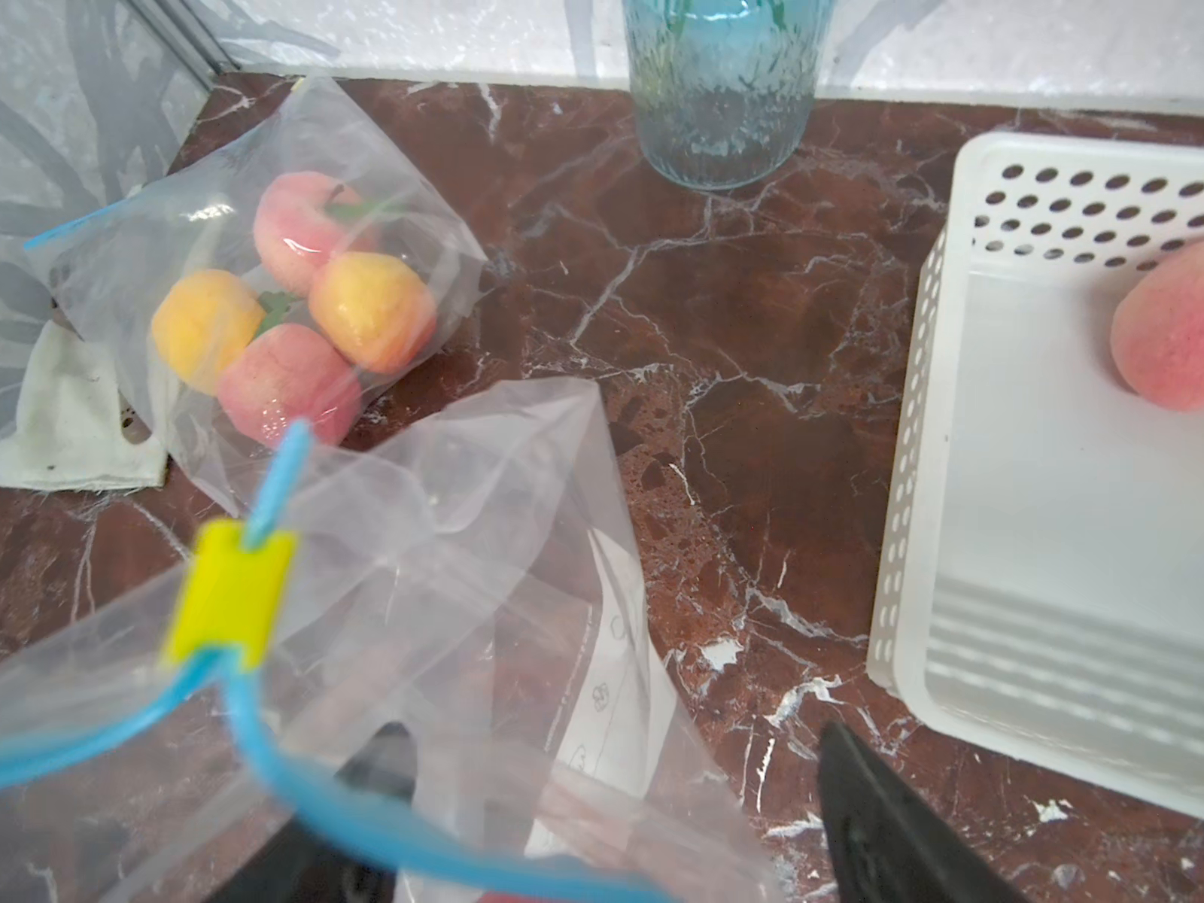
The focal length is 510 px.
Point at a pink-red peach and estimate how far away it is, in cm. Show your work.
Pixel: (299, 236)
Edge pixels: (260, 257), (354, 190)
Apparent size = √((354 - 260)² + (257 - 190)²) = 115 px
Real size ≈ 7.3 cm
Depth = focal length · real size / apparent size = 510 · 7.3 / 115 = 32.4 cm
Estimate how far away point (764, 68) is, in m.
0.29
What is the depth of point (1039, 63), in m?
0.35
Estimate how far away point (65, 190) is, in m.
0.43
